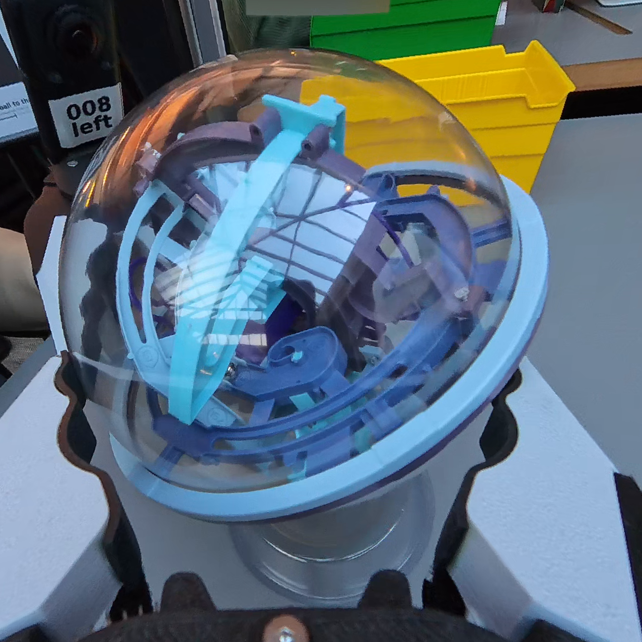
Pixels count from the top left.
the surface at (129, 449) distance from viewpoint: 10 centimetres.
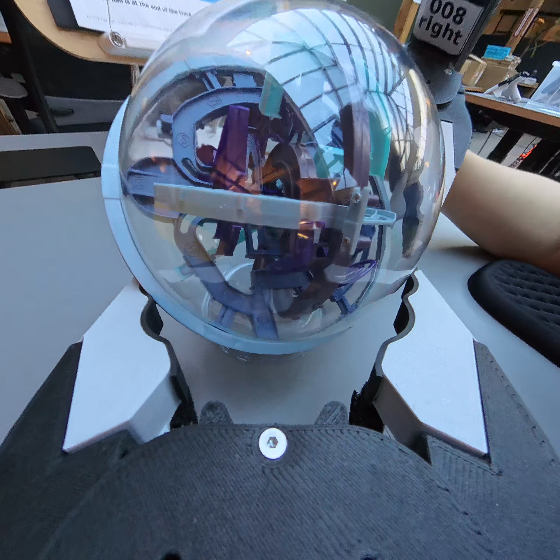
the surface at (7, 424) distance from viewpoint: 13 centimetres.
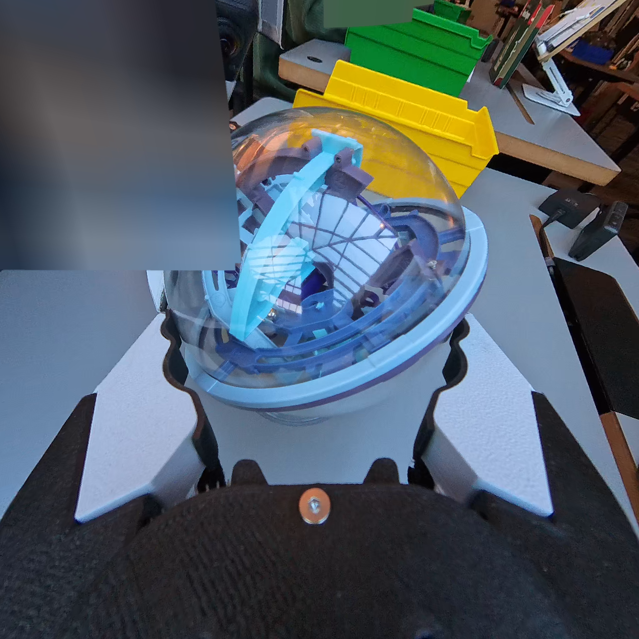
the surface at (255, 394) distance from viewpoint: 10 centimetres.
